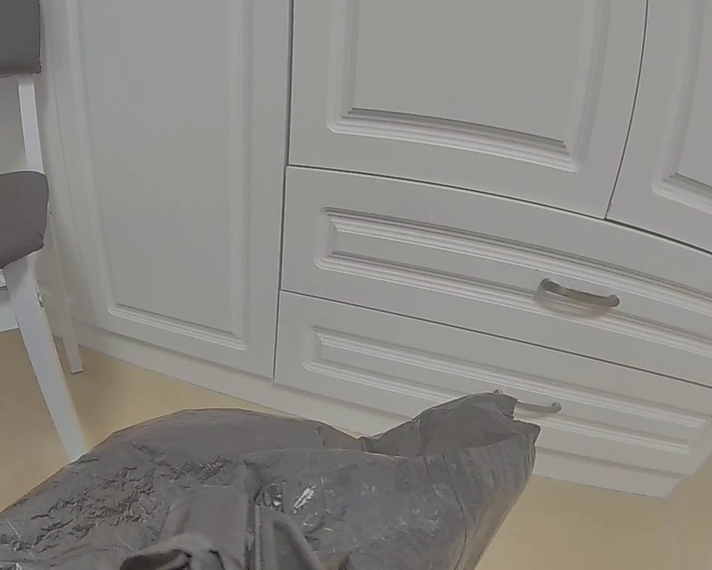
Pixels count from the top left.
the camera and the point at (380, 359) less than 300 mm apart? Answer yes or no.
no
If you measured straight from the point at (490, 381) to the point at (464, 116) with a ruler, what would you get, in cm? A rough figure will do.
A straight line from the point at (490, 381) to the point at (464, 116) would be 36 cm long.
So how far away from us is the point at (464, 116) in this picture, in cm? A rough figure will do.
The distance between the lens and the point at (464, 116) is 44 cm.
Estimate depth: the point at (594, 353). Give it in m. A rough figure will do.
In this image, the depth of the point at (594, 353) is roughly 0.53 m.
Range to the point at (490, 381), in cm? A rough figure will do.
The distance from the camera to the point at (490, 381) is 58 cm.
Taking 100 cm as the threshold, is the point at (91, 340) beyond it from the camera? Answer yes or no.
no
